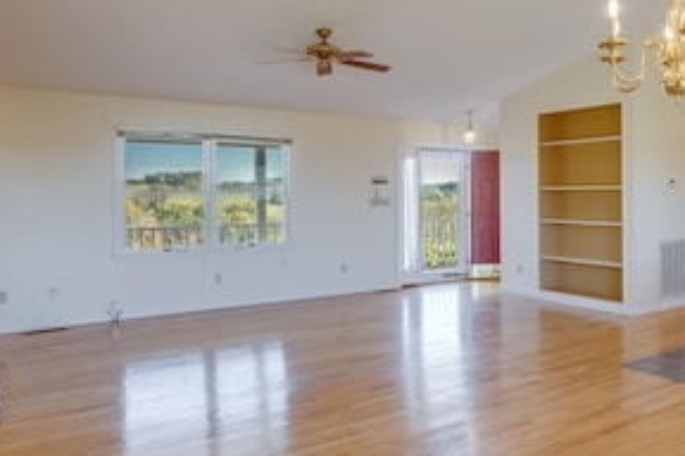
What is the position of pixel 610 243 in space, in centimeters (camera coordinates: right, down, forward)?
(333, 20, 785)

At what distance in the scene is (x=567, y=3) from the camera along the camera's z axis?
6140 millimetres

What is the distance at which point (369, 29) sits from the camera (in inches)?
247

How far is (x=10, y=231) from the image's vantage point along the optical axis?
759 centimetres

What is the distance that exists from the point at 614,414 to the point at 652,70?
473 cm

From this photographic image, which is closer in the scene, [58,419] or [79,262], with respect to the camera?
[58,419]

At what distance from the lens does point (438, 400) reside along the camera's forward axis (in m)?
4.46

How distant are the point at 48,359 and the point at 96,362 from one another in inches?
18.1

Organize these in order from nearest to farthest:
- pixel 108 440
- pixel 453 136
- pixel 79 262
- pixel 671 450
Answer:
pixel 671 450, pixel 108 440, pixel 79 262, pixel 453 136

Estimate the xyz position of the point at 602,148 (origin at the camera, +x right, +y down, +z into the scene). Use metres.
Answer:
(3.26, -0.99, 7.89)

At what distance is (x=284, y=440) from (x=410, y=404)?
2.88ft

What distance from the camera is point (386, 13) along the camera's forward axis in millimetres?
5975

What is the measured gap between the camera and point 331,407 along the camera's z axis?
14.7 ft

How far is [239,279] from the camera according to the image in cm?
868

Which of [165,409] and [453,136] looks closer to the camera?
[165,409]

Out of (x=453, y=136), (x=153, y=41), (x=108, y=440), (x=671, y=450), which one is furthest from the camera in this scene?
(x=453, y=136)

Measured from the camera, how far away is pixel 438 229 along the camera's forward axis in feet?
33.8

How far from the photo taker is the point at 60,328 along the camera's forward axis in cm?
769

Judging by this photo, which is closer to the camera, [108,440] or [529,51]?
[108,440]

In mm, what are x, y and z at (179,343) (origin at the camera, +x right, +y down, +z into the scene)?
(-1398, 1036, 6676)

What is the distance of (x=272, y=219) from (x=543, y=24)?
4207mm

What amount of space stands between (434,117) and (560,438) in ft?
21.5

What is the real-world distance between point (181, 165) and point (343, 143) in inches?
81.2
